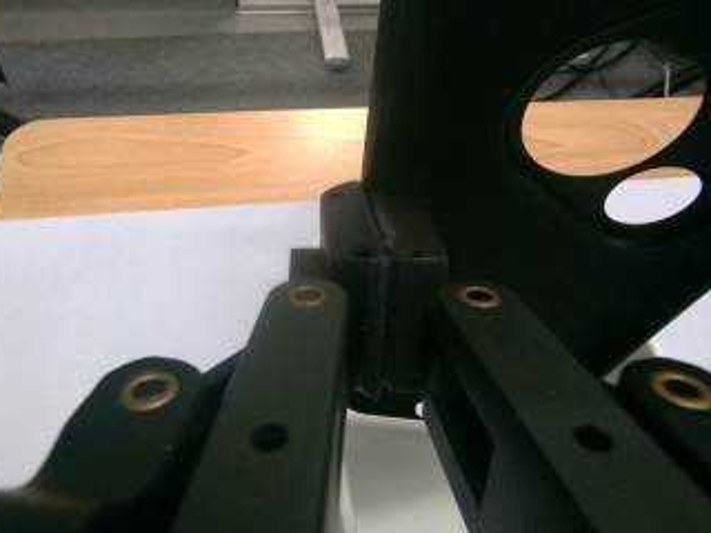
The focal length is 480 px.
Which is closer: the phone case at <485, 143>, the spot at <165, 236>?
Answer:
the phone case at <485, 143>
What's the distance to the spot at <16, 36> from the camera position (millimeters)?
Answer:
1235 mm
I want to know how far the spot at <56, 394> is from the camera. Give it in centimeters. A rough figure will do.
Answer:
19 cm
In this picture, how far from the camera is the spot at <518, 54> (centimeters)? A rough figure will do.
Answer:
10 cm
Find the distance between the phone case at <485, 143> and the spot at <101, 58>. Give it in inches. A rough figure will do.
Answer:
56 in
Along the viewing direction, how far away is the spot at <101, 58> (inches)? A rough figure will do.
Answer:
49 in
